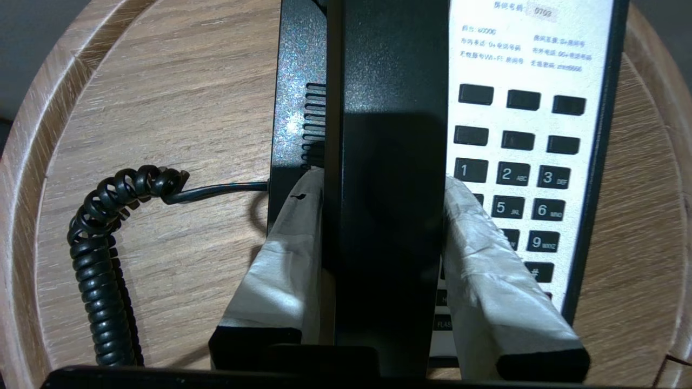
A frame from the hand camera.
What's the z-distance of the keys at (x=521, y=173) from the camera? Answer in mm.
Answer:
155
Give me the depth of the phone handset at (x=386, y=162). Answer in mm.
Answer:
93
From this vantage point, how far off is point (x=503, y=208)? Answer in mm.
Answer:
155
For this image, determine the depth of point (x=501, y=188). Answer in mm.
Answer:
153
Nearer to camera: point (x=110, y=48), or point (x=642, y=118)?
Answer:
point (x=110, y=48)
